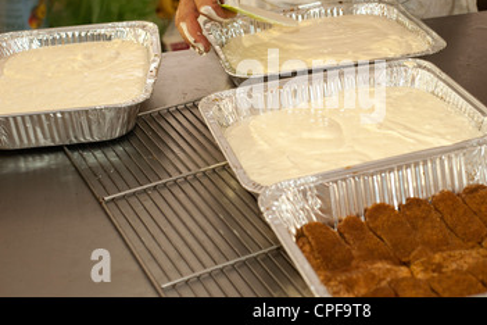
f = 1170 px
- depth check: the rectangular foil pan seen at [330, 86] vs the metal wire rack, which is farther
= rectangular foil pan
